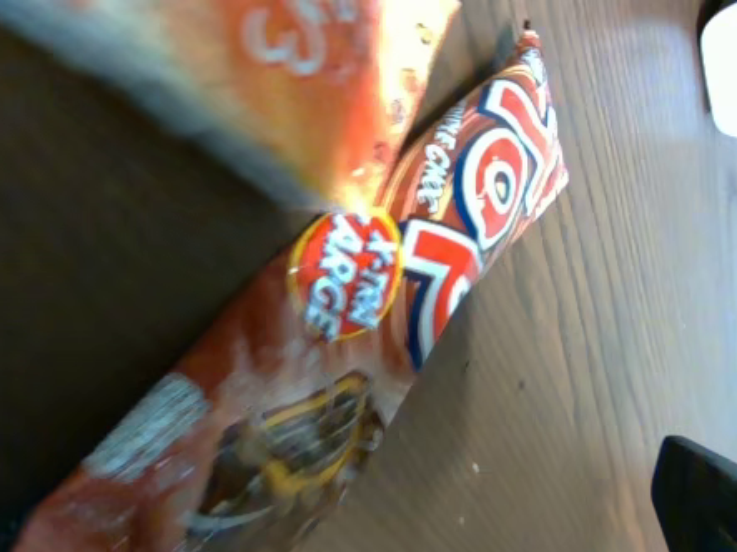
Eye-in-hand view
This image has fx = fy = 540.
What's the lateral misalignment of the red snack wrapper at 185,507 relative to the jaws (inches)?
1.0 inches to the left.
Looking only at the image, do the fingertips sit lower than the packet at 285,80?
Yes.
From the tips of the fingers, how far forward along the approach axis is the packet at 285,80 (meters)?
0.016 meters.
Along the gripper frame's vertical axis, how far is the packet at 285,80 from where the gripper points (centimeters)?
6.7 centimeters up.
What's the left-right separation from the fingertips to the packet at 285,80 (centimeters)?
1.2 centimeters to the left.
